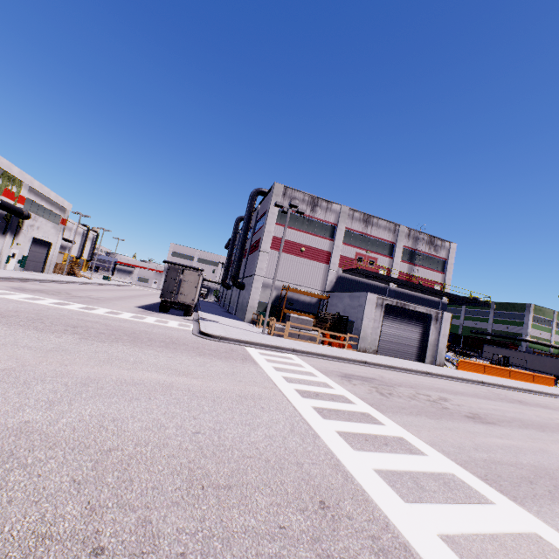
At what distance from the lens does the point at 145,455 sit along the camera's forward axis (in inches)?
157

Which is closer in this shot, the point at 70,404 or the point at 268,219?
the point at 70,404

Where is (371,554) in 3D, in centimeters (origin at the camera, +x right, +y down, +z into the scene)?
(102, 305, 310)

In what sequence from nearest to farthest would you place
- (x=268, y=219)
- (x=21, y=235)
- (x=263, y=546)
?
(x=263, y=546) < (x=268, y=219) < (x=21, y=235)

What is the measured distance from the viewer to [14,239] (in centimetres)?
3231

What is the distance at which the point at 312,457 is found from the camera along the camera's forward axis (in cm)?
493

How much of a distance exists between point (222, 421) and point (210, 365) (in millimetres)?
4270

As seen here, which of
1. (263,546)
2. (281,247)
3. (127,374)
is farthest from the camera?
(281,247)

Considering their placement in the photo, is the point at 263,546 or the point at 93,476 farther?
the point at 93,476

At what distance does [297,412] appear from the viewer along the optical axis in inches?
273

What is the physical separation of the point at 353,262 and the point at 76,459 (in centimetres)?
3078

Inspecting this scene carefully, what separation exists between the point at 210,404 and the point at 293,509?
10.7 feet

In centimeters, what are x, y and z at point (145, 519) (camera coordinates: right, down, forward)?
(-141, 252, 293)

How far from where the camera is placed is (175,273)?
22.5 m

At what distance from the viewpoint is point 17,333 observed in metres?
8.65

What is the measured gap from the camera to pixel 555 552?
3783 millimetres

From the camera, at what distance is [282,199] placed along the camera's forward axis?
29828 millimetres

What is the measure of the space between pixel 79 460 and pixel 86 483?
19.0 inches

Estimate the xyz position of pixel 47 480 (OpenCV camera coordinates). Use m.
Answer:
(-2.63, 2.28, 3.17)

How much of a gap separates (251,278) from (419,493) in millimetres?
25604

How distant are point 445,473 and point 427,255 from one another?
112 ft

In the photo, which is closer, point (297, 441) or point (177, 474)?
point (177, 474)

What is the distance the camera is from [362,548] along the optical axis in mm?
3162
